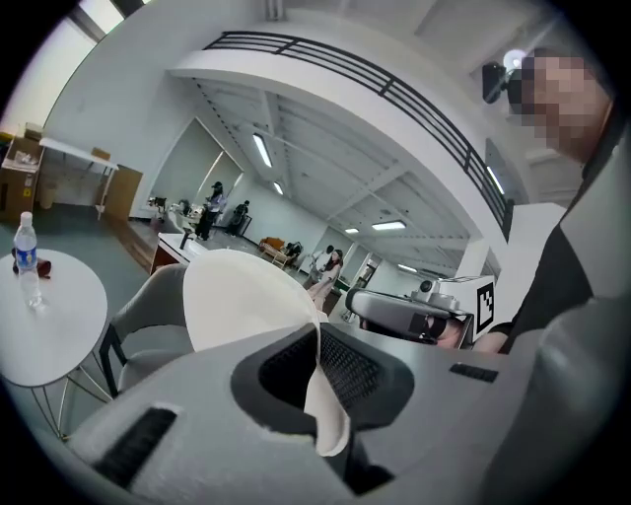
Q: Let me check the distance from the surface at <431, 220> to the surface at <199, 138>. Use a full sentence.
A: The actual distance between the surface at <431, 220> and the surface at <199, 138> is close to 5.47 metres.
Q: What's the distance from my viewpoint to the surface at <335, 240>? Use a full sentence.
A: From the lens, the surface at <335, 240> is about 4.84 metres away.
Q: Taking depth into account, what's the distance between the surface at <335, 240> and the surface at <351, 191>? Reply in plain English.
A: Straight-line distance, the surface at <335, 240> to the surface at <351, 191>: 1.91 metres.
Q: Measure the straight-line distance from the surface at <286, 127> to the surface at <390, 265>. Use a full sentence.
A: Measured point to point, the surface at <286, 127> and the surface at <390, 265> are 4.76 metres apart.
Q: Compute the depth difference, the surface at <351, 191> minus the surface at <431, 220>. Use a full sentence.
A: Along the optical axis, the surface at <351, 191> is offset behind the surface at <431, 220> by 0.90 metres.
